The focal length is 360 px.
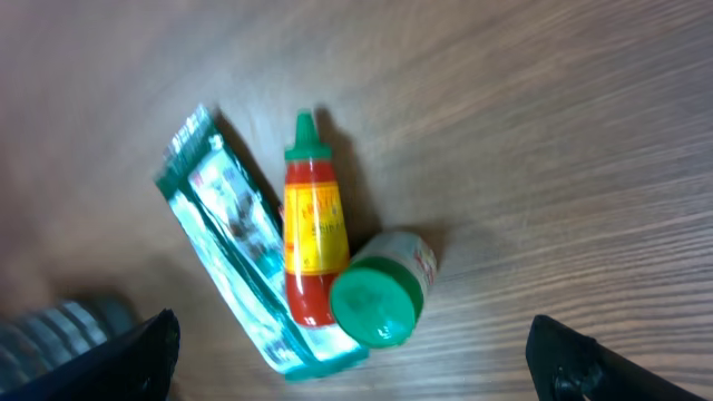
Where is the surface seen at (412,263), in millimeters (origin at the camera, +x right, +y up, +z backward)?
(45, -48, -270)

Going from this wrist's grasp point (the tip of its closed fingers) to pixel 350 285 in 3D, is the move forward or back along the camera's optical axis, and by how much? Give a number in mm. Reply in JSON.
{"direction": "forward", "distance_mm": 165}

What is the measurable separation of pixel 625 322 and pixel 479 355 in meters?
0.118

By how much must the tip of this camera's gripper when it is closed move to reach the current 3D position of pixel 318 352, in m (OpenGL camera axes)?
(-0.037, -0.127, -0.287)

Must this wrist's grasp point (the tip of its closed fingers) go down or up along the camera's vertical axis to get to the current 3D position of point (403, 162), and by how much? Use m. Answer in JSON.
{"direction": "up", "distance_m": 0.066}

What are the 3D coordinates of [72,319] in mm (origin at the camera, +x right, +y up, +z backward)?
(-371, -159, -474)

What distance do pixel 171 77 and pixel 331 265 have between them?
26.4cm

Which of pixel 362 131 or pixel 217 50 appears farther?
pixel 217 50

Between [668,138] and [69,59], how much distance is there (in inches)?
23.42

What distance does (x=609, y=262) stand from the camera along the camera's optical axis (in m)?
0.265

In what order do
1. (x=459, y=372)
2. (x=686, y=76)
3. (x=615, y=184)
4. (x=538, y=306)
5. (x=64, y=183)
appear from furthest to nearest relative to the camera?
(x=64, y=183) → (x=459, y=372) → (x=538, y=306) → (x=615, y=184) → (x=686, y=76)

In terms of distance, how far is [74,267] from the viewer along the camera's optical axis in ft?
1.824

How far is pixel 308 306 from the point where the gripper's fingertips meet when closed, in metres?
0.217

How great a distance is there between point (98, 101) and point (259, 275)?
0.953ft

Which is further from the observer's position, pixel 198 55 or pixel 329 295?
pixel 198 55

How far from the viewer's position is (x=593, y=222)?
10.32 inches

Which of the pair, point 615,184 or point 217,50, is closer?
point 615,184

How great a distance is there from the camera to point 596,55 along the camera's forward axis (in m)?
0.235

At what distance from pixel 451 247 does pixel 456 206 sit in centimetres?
3.7

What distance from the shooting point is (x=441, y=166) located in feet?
0.966

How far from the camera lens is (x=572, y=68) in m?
0.242

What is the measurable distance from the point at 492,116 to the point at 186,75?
0.985 feet

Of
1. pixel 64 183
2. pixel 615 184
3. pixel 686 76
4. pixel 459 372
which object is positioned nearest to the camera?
pixel 686 76

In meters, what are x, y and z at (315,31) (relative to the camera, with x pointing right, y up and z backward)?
(-0.031, 0.141, -0.303)

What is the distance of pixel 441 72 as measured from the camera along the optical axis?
0.275 metres

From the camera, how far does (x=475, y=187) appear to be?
0.289 meters

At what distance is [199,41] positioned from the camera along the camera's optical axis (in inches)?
13.84
